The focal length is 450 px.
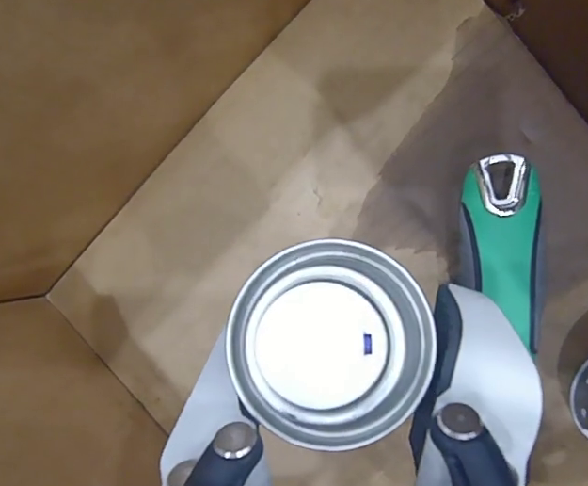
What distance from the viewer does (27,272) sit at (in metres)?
0.20

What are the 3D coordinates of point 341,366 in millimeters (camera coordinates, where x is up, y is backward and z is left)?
(-28, -95, -9)

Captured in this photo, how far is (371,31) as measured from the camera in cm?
17.8

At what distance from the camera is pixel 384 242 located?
0.18m

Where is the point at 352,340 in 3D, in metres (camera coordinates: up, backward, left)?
(-0.022, -0.096, -0.012)

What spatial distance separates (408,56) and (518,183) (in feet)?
0.22

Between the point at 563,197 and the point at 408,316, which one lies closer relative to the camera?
the point at 408,316

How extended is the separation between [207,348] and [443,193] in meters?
0.12

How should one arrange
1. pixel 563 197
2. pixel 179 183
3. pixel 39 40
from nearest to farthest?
pixel 39 40 < pixel 563 197 < pixel 179 183

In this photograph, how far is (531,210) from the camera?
143mm

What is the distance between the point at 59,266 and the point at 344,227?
127 mm

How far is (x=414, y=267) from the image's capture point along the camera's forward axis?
17.5 cm

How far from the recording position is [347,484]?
184 millimetres

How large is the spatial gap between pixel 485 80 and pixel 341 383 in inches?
5.19

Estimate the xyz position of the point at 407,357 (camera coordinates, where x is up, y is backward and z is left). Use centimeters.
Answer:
(-2.6, -9.4, -2.4)

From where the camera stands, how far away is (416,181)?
0.574 feet

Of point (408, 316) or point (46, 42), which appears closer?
point (408, 316)

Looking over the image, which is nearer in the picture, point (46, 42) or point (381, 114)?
point (46, 42)

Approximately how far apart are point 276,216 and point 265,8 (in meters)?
0.07

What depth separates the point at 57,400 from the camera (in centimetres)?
19.1

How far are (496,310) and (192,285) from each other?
13.5cm

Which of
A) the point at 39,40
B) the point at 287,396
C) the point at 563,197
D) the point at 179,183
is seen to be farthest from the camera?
the point at 179,183

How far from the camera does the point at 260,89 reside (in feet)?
0.62
